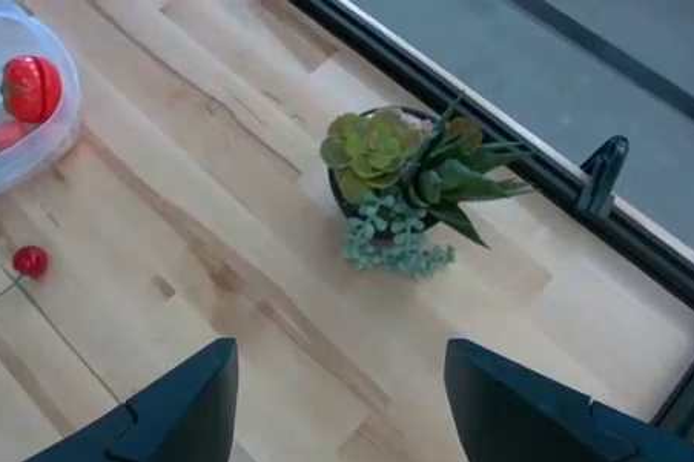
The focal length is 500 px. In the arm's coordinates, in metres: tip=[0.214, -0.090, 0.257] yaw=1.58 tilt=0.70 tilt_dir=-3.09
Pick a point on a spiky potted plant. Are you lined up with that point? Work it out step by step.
Spiky potted plant: at (410, 177)
Where the gripper would land, going straight down: (337, 426)
Offset right in the image ≈ 0.050 m
Offset up in the image ≈ 0.155 m
Image right, in the arm's axes = (cos(yaw), sin(yaw)) = (cos(1.58), sin(1.58)) = (-0.009, 1.000)
Image up, in the arm's axes = (-sin(yaw), cos(yaw)) = (-1.000, -0.009)
Move = offset right × image right + offset up × image up = 0.050 × (-0.009, 1.000) + 0.155 × (-1.000, -0.009) = (-0.155, 0.049) m
New position = tip + move = (0.214, -0.090) + (-0.155, 0.049) = (0.059, -0.041) m
Distance to move = √((-0.155)² + 0.049²) = 0.163 m
Lined up (within 0.02 m)? 0.163 ≥ 0.02, so no
